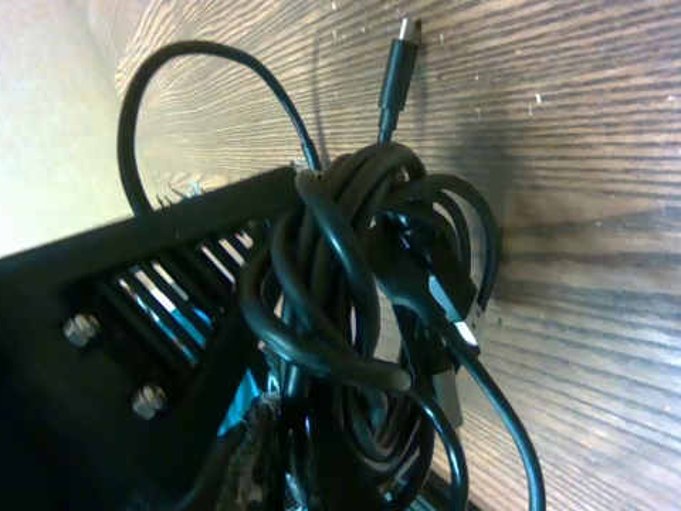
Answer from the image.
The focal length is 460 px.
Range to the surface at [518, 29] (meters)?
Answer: 0.130 m
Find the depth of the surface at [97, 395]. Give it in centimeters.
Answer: 8.7 cm
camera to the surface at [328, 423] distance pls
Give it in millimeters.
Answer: 80 mm
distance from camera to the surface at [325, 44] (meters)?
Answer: 0.205 m
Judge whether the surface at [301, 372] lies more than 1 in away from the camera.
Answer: yes
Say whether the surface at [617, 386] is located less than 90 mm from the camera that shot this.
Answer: no
